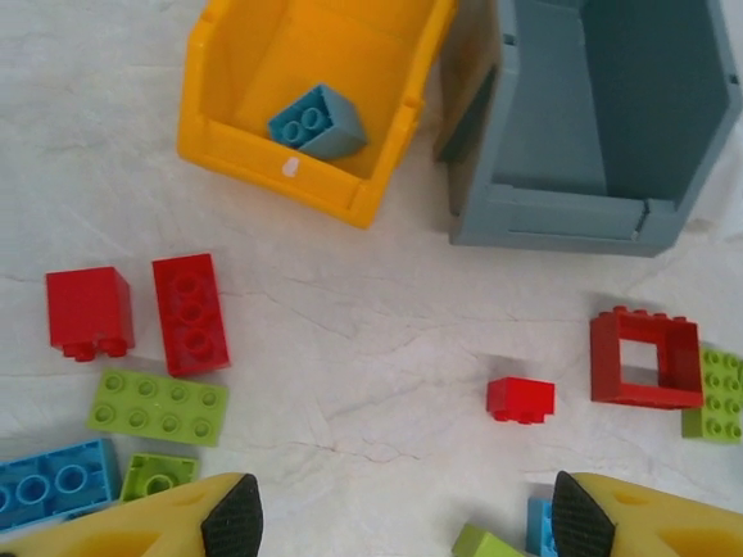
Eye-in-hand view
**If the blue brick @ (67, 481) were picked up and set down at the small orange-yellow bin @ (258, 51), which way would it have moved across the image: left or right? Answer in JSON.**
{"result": "right"}

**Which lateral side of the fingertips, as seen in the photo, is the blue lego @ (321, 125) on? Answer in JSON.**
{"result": "left"}

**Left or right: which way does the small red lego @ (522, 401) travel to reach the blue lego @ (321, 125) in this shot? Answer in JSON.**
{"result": "left"}

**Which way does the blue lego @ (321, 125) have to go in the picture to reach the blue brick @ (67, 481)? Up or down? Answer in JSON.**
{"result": "down"}

